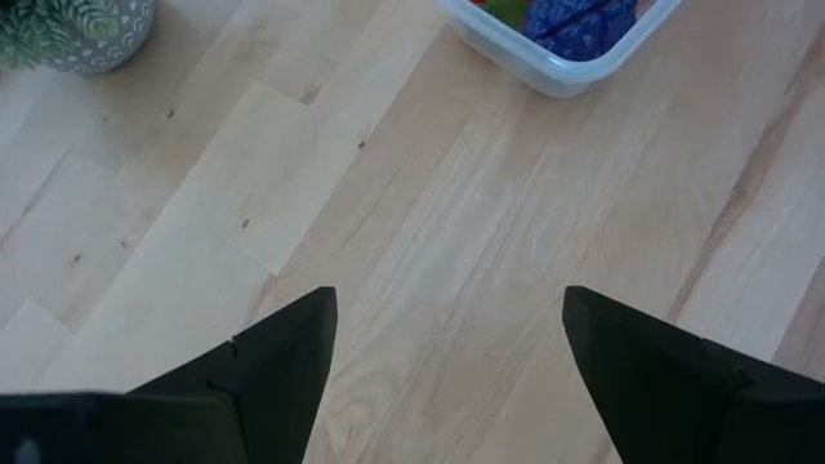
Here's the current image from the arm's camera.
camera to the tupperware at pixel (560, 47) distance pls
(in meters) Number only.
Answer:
0.196
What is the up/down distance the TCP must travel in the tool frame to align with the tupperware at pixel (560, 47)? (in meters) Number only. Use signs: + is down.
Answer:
-0.072
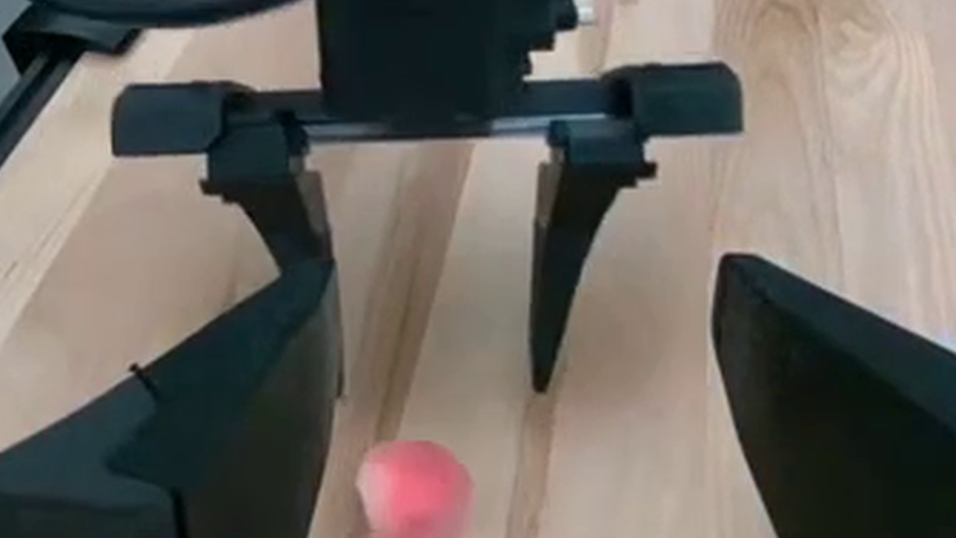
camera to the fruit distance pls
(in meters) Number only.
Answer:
0.249
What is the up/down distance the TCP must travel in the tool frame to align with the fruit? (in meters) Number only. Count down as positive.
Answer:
0.122
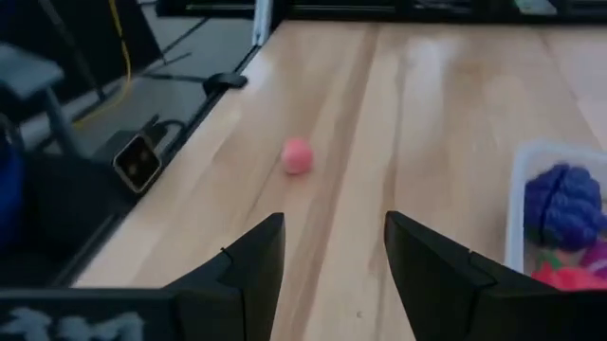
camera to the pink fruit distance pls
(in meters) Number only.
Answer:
0.289
